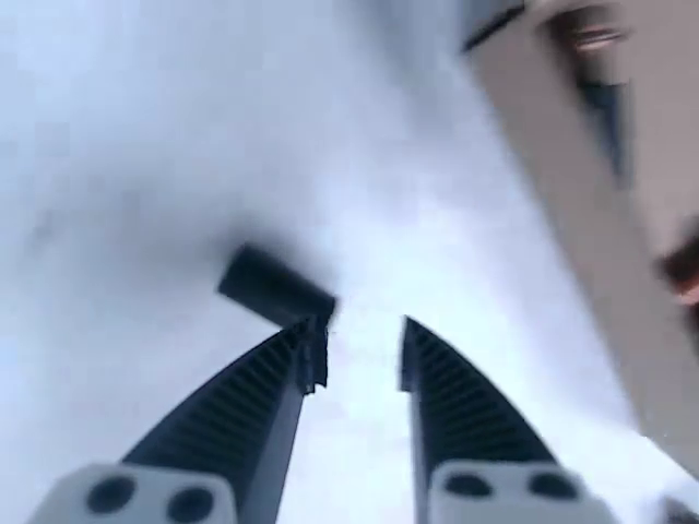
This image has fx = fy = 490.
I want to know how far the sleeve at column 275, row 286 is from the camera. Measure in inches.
Approximately 6.1 in
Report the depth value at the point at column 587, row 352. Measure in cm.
Approximately 18.3 cm
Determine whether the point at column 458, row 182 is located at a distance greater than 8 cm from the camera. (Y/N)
Y
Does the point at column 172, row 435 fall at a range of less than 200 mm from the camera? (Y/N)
Y
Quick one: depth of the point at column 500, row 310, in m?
Approximately 0.174 m
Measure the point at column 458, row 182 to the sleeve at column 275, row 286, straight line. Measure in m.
Approximately 0.068 m
